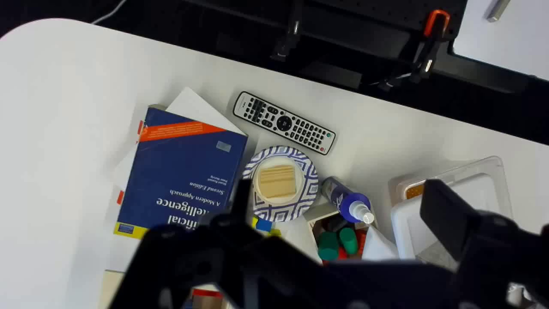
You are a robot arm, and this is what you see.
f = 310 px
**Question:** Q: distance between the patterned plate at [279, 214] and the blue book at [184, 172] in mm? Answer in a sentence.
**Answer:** A string stretched from the patterned plate at [279, 214] to the blue book at [184, 172] would measure 201 mm.

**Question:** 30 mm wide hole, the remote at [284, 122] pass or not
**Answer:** no

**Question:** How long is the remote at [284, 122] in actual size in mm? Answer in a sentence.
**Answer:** Taking its longest dimension, the remote at [284, 122] measures about 206 mm.

